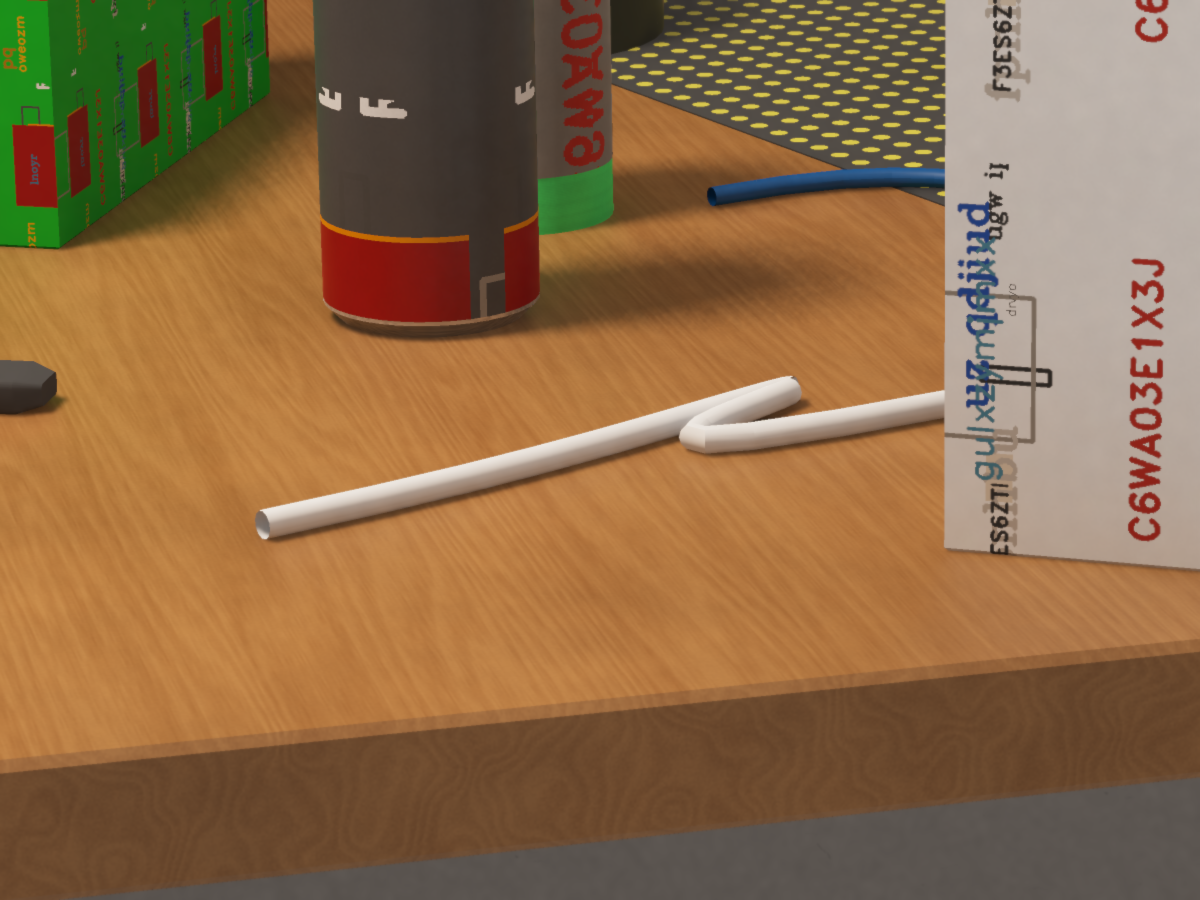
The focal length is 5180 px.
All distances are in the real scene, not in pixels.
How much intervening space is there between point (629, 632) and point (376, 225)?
0.739ft

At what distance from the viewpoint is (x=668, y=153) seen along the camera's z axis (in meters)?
1.419

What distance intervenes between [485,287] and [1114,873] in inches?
81.80

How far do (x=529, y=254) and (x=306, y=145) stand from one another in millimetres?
195

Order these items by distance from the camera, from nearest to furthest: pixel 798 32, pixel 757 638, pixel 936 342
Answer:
pixel 757 638, pixel 936 342, pixel 798 32

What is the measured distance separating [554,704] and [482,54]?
0.879 feet

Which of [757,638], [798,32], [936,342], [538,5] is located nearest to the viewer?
[757,638]

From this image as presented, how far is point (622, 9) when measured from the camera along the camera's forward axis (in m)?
1.533

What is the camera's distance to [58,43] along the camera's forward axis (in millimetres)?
1322

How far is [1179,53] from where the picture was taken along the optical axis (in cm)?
104.0

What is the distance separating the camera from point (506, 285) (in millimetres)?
1249

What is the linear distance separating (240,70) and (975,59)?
45.0 cm

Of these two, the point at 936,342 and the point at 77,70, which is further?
the point at 77,70

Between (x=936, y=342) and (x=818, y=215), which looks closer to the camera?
(x=936, y=342)

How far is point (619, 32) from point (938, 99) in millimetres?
112

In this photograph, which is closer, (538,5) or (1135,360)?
(1135,360)

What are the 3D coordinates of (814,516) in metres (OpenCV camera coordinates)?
(0.046, 0.014, 1.111)

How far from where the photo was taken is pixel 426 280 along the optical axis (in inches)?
48.84

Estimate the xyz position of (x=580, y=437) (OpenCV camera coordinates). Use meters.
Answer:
(-0.004, -0.003, 1.148)

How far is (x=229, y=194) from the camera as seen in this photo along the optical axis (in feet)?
4.542

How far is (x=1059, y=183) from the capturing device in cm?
105.6

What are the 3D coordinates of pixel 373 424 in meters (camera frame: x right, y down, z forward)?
(-0.052, -0.006, 1.181)

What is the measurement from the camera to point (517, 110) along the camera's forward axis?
124.0 cm
